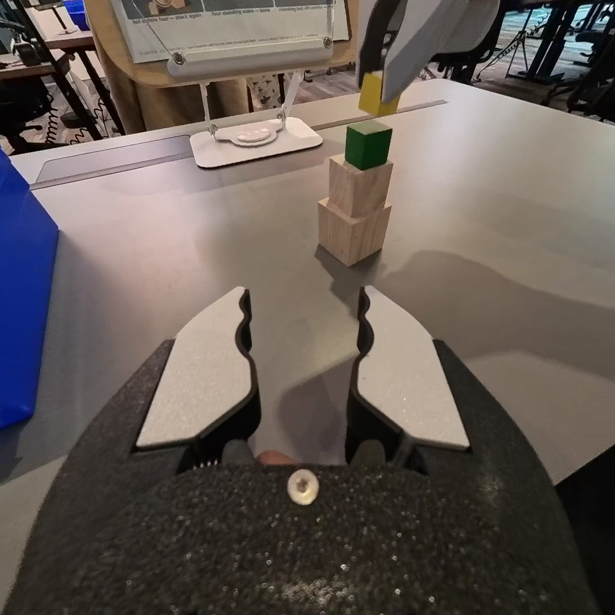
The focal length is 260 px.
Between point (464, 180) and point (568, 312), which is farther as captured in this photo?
point (464, 180)

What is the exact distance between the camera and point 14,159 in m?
0.477

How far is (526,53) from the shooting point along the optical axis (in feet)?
11.764

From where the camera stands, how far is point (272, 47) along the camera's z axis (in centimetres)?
32.2

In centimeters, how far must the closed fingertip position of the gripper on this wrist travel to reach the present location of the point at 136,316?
18.4

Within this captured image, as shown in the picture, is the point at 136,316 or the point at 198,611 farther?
the point at 136,316

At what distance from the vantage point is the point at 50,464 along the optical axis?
166mm

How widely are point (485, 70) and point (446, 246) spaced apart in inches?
194.35

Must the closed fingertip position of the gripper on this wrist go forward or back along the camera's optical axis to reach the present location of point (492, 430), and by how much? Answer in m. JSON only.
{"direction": "back", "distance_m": 0.080}

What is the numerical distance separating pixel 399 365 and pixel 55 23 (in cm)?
353.0

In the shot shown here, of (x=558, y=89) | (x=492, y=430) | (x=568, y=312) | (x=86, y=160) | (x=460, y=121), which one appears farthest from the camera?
(x=558, y=89)

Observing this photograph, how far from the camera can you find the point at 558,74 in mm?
2954

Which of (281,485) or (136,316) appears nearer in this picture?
(281,485)

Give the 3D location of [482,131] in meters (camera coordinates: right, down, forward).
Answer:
(0.318, -0.320, 0.468)

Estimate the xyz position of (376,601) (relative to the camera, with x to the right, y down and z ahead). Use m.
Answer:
(0.010, 0.042, 0.037)

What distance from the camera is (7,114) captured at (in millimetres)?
1744

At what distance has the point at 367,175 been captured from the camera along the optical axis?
208 millimetres

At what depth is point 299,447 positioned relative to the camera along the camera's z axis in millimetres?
166

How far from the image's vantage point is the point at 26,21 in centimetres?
120.1

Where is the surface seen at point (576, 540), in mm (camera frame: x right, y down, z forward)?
(140, 121, 134)

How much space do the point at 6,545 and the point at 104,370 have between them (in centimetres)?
10.3

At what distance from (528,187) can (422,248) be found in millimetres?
208

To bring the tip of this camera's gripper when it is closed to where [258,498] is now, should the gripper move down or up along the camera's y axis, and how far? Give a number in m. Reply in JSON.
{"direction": "down", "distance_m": 0.045}

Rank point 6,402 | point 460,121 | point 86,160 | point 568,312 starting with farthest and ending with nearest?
point 460,121, point 86,160, point 568,312, point 6,402

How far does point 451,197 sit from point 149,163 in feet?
1.586

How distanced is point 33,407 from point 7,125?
111.36 inches

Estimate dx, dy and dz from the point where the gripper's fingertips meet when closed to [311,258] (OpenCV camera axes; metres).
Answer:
(0.006, -0.043, 0.134)
